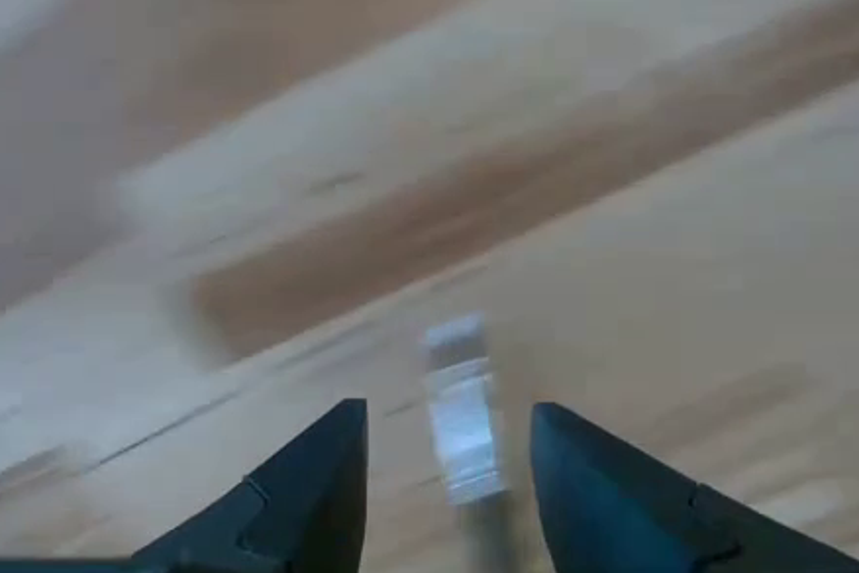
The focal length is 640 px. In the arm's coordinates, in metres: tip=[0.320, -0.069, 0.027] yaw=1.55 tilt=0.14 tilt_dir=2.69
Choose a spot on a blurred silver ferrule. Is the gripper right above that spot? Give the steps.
Blurred silver ferrule: at (457, 426)
Going straight down, the gripper lands at: (444, 388)
Gap right in the image ~ 0.003 m
Gap up in the image ~ -0.009 m
Image right, in the arm's axes = (cos(yaw), sin(yaw)) = (cos(1.55), sin(1.55)) = (0.021, 1.000)
Image up, in the arm's axes = (-sin(yaw), cos(yaw)) = (-1.000, 0.021)
Move = gap right * image right + gap up * image up = 0.003 * (0.021, 1.000) + (-0.009) * (-1.000, 0.021) = (0.009, 0.003) m
Goal = tip + move = (0.320, -0.069) + (0.009, 0.003) = (0.329, -0.066) m
Distance to move = sqrt(0.009**2 + 0.003**2) = 0.009 m
Lined up (within 0.02 m)? 0.009 < 0.02, so yes
